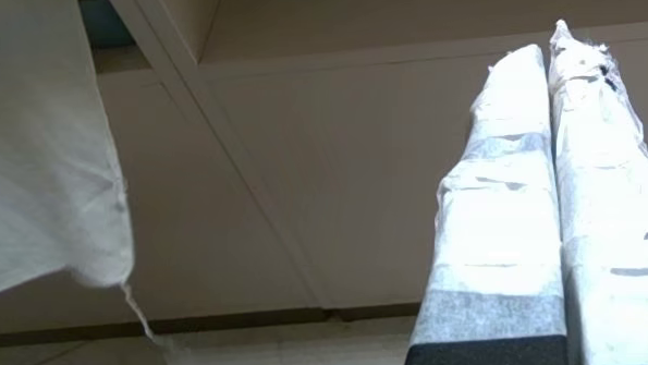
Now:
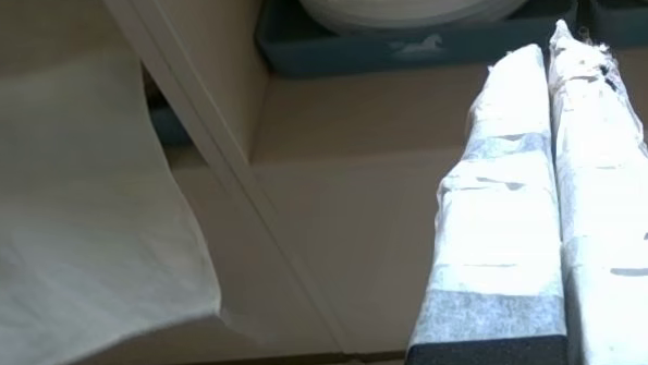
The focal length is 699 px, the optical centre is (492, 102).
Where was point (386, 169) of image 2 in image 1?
[358, 71]
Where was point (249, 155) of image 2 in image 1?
[200, 55]
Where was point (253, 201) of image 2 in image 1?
[207, 112]
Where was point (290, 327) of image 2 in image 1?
[261, 275]
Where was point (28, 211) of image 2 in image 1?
out of view
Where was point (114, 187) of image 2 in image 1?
[43, 91]
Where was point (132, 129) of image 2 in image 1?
[62, 21]
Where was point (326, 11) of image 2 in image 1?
out of view
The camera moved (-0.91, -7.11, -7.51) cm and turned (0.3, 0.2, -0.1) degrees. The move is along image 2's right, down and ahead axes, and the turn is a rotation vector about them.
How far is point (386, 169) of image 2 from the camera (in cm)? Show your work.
Same point in image 1: (358, 71)
Lens distortion: small
Without the rotation = (358, 71) rotated by (-0.3, -0.2, 0.1) degrees = (356, 74)
Disparity in y = 74 − 169 = -95 px
Pixels from centre = 74 − 102 = -28 px
Depth = (focal length × move down − pixels from centre × move ahead) ÷ disparity = (699 × (-7.11) − (-28) × (-7.51)) ÷ (-95) = (-4969.89 − 210.28) ÷ (-95) = -5180.17 ÷ (-95) = 54.5 cm
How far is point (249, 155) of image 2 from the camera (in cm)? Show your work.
Same point in image 1: (200, 55)
Lens distortion: small
Without the rotation = (200, 55) rotated by (-0.3, -0.2, 0.1) degrees = (197, 58)
Disparity in y = 58 − 155 = -97 px
Pixels from centre = 58 − 102 = -44 px
Depth = (focal length × move down − pixels from centre × move ahead) ÷ disparity = (699 × (-7.11) − (-44) × (-7.51)) ÷ (-97) = (-4969.89 − 330.44) ÷ (-97) = -5300.33 ÷ (-97) = 54.6 cm
